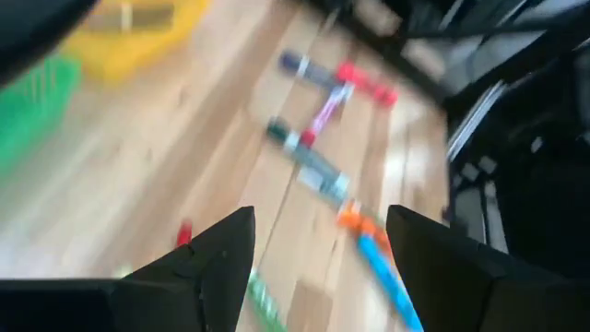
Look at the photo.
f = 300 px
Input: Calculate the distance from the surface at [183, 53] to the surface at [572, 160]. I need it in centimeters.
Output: 76.1 cm
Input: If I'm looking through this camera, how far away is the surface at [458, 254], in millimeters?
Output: 69 mm
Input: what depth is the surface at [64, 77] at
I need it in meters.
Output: 0.217 m
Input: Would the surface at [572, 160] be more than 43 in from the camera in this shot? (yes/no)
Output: No
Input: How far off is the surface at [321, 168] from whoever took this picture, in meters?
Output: 0.360 m
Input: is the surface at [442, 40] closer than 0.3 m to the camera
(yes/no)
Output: No
